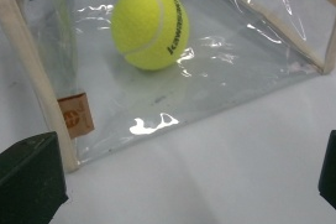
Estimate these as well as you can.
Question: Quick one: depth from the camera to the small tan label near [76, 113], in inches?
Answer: 6.5

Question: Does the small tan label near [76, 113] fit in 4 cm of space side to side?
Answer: Yes.

